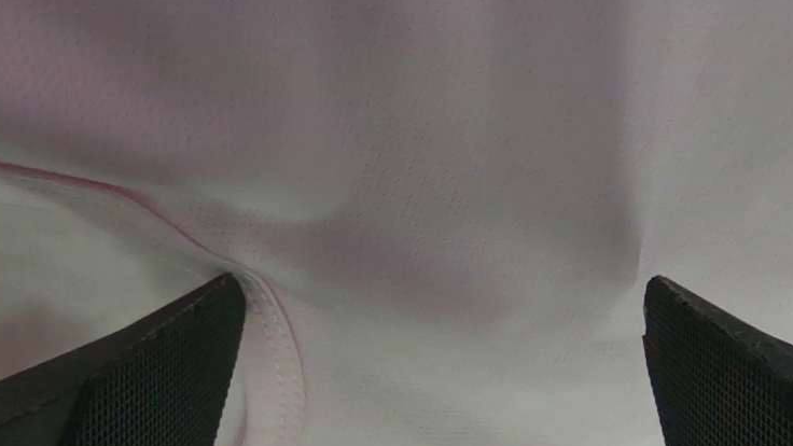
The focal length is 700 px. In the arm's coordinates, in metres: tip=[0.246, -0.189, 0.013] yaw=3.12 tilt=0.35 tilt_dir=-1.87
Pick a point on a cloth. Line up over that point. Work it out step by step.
Cloth: pixel (450, 66)
Spot straight below the gripper: (437, 271)
Offset right in the image ≈ 0.002 m
Offset up in the image ≈ 0.048 m
Image right, in the arm's axes = (cos(yaw), sin(yaw)) = (cos(3.12), sin(3.12)) = (-1.000, 0.022)
Image up, in the arm's axes = (-sin(yaw), cos(yaw)) = (-0.022, -1.000)
Move = offset right · image right + offset up · image up = 0.002 · (-1.000, 0.022) + 0.048 · (-0.022, -1.000) = (-0.003, -0.048) m
Goal = tip + move = (0.246, -0.189) + (-0.003, -0.048) = (0.243, -0.237) m
Distance to move = √((-0.003)² + (-0.048)²) = 0.048 m
Lined up before moving (within 0.02 m)? 0.048 ≥ 0.02, so no
